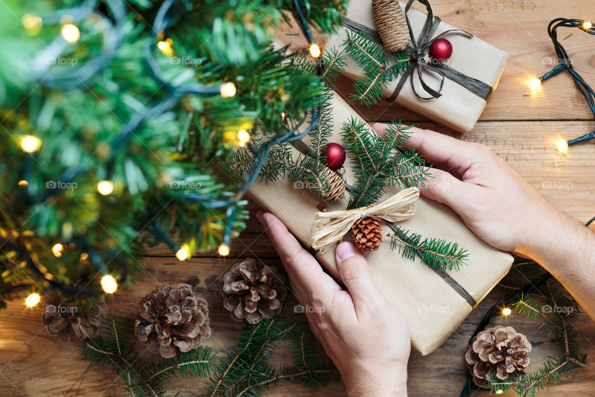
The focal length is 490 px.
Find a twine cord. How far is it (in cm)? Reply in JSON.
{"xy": [347, 218], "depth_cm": 40.0}
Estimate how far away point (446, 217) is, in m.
0.424
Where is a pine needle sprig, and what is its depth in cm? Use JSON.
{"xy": [428, 250], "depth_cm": 40.4}
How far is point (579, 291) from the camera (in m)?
0.450
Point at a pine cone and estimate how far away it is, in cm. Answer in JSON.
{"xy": [172, 320], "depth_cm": 42.7}
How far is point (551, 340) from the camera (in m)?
0.481
